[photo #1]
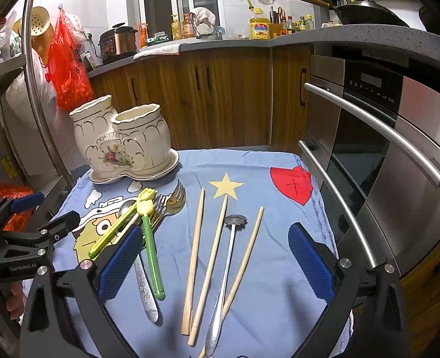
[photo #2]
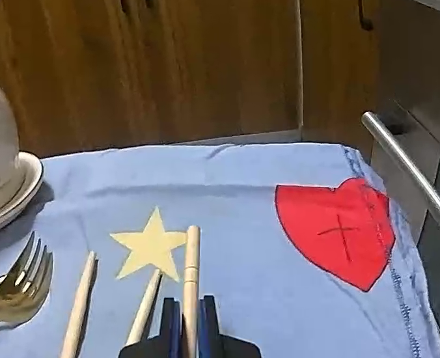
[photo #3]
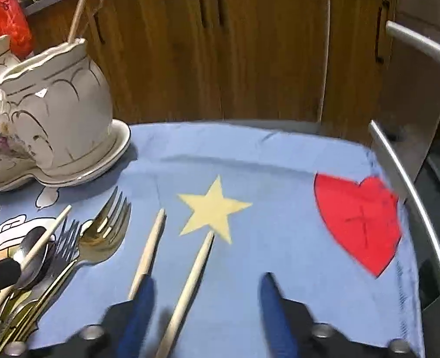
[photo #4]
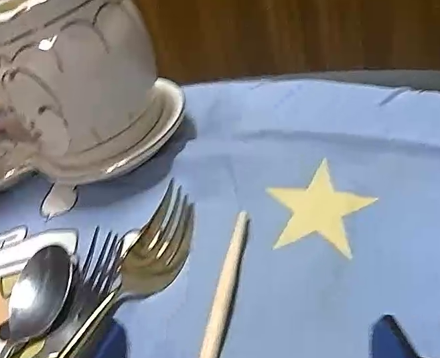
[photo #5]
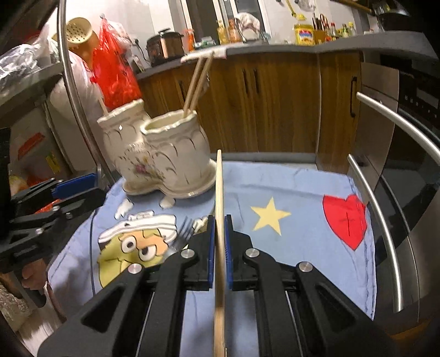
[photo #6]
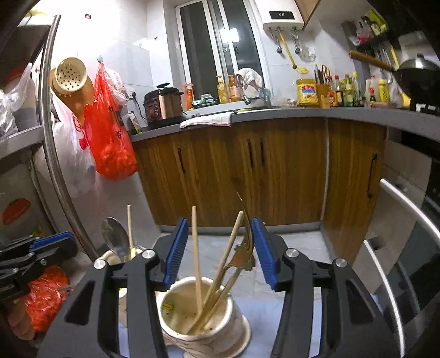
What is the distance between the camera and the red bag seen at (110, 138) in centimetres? The camera is 72.8cm from the red bag seen at (110, 138).
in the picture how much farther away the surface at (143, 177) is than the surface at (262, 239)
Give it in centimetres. Approximately 101.6cm.
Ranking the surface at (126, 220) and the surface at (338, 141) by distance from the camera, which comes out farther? The surface at (126, 220) lies farther out.
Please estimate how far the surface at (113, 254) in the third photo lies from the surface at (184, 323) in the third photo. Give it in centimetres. My estimate is 7.0cm.
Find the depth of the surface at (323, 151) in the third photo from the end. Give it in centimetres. 20.8cm or so.
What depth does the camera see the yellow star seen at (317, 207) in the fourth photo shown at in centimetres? Close to 18.5cm.
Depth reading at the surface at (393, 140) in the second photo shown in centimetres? I'd estimate 49.9cm.
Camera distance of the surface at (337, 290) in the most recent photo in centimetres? I'd estimate 4.6cm.
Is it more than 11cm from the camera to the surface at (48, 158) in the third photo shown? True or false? True.
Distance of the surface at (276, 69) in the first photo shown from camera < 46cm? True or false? False.
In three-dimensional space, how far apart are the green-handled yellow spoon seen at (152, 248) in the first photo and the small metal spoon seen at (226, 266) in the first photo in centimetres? That's roughly 8.6cm.
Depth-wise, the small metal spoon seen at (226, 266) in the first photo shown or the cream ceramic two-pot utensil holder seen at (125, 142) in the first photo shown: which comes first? That's the small metal spoon.
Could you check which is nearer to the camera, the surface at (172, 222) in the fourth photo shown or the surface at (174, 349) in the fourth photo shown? Going with the surface at (174, 349) in the fourth photo shown.
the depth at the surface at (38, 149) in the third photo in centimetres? Its depth is about 17.2cm.
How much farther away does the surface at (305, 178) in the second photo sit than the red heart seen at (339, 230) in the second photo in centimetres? The surface at (305, 178) in the second photo sits 4.5cm further back.
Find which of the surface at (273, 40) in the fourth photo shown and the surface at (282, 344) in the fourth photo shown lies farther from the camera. The surface at (273, 40) in the fourth photo shown, I'd say.
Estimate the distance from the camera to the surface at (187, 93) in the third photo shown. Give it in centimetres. I'd estimate 105.3cm.
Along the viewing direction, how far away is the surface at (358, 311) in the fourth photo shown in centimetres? It's 14.4cm away.
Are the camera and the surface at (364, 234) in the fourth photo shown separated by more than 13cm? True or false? True.
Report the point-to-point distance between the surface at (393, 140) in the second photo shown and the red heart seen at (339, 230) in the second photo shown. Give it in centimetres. Around 33.9cm.
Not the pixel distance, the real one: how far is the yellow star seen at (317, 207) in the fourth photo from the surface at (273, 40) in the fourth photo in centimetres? Somewhere around 95.1cm.
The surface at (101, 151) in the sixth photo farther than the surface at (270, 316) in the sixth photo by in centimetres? Around 49.2cm deeper.
